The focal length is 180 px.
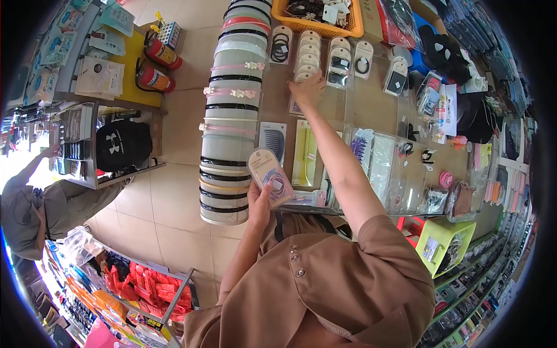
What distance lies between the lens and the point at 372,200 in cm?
26.5

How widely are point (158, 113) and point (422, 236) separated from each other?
7.229 ft

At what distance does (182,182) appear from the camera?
4.207ft

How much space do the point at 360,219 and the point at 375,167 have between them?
1.296ft

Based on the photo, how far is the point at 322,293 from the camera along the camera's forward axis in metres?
0.175

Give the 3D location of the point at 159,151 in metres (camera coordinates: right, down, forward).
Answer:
(-0.893, -0.182, 1.223)

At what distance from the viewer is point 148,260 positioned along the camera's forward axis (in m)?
1.478

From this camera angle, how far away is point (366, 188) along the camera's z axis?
0.290 metres

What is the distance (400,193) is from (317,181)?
37.9 centimetres

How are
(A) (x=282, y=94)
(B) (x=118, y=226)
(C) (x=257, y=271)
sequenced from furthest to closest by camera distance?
(B) (x=118, y=226) → (A) (x=282, y=94) → (C) (x=257, y=271)

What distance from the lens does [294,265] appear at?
9.59 inches

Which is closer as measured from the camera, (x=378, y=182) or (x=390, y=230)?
(x=390, y=230)

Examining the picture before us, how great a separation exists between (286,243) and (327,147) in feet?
0.718

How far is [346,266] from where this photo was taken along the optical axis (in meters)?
0.195

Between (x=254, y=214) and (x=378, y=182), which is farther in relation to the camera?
(x=378, y=182)

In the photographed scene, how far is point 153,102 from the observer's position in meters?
1.061

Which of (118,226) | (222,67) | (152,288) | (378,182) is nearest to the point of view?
(222,67)

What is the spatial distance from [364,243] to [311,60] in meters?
0.493

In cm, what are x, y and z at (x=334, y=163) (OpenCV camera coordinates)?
(13.0, -2.3, 35.0)

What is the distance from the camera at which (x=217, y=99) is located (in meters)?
0.388

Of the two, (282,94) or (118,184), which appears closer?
(282,94)

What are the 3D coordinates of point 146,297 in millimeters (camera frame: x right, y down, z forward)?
(-1223, 1207, 1111)

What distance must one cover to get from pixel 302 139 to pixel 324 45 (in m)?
0.337
